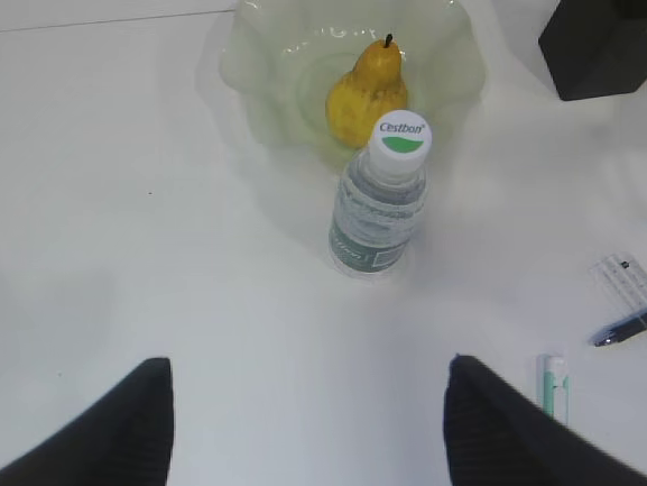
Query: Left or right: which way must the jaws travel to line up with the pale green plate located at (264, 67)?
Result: I'd say left.
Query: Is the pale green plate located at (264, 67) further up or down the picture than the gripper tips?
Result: The pale green plate located at (264, 67) is further up in the picture.
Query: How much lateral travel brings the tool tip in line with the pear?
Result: Close to 4.9 centimetres right.
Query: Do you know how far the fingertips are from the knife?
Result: roughly 35.0 centimetres
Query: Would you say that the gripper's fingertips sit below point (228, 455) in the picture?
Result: No.
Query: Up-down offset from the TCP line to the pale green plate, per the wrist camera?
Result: Move 4.8 centimetres up.
